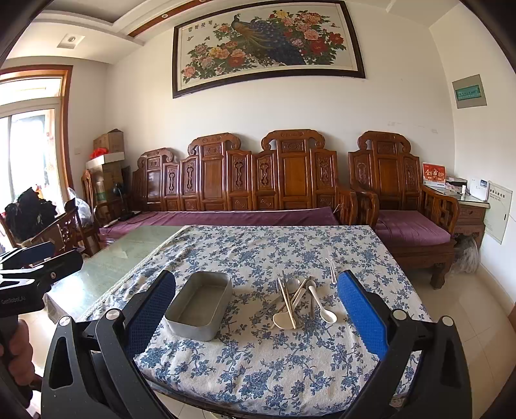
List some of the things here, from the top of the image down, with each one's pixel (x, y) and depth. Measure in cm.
1. cardboard box: [113, 141]; 175.0 cm
2. cardboard box: [109, 158]; 164.8 cm
3. wooden sofa: [293, 169]; 155.1 cm
4. cardboard box: [104, 176]; 164.2 cm
5. wooden armchair: [415, 222]; 103.6 cm
6. gray rectangular container: [197, 312]; 46.7 cm
7. white spoon: [328, 316]; 41.5 cm
8. white spoon: [282, 320]; 41.6 cm
9. blue floral tablecloth: [318, 368]; 28.9 cm

